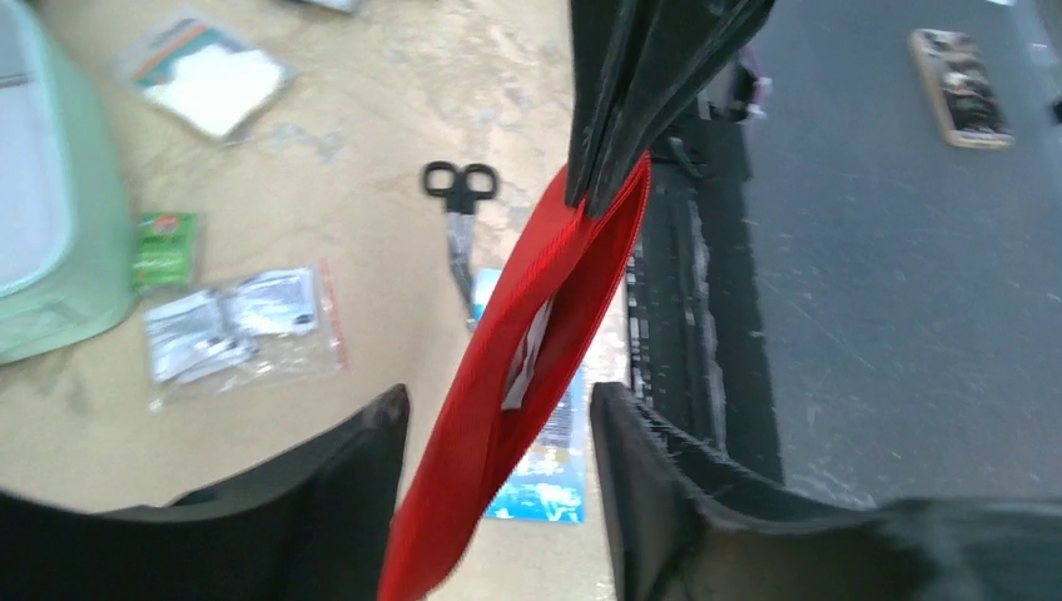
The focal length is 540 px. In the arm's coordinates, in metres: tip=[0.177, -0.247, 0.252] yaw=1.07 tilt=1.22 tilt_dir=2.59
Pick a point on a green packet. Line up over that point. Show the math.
Green packet: pixel (167, 249)
Where the gripper would land: (504, 412)
Gap right in the image ≈ -0.219 m
Gap up in the image ≈ 0.140 m
Image right, in the arm's axes = (cos(yaw), sin(yaw)) = (cos(1.07), sin(1.07)) = (0.480, 0.877)
Image up, in the arm's axes = (-sin(yaw), cos(yaw)) = (-0.877, 0.480)
Move = gap right × image right + gap up × image up = -0.219 × (0.480, 0.877) + 0.140 × (-0.877, 0.480) = (-0.228, -0.125) m
New position = tip + move = (0.177, -0.247) + (-0.228, -0.125) = (-0.051, -0.372) m
Distance to move = √((-0.228)² + (-0.125)²) = 0.260 m
Already lined up (within 0.02 m)? 0.260 ≥ 0.02, so no
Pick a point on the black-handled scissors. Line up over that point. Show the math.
Black-handled scissors: pixel (458, 193)
Where the gripper would land: (504, 412)
Gap right in the image ≈ -0.024 m
Gap up in the image ≈ 0.217 m
Image right, in the arm's axes = (cos(yaw), sin(yaw)) = (cos(1.07), sin(1.07)) = (0.480, 0.877)
Image up, in the arm's axes = (-sin(yaw), cos(yaw)) = (-0.877, 0.480)
Move = gap right × image right + gap up × image up = -0.024 × (0.480, 0.877) + 0.217 × (-0.877, 0.480) = (-0.202, 0.083) m
New position = tip + move = (0.177, -0.247) + (-0.202, 0.083) = (-0.025, -0.164) m
Distance to move = √((-0.202)² + 0.083²) = 0.218 m
Already lined up (within 0.02 m)? 0.218 ≥ 0.02, so no
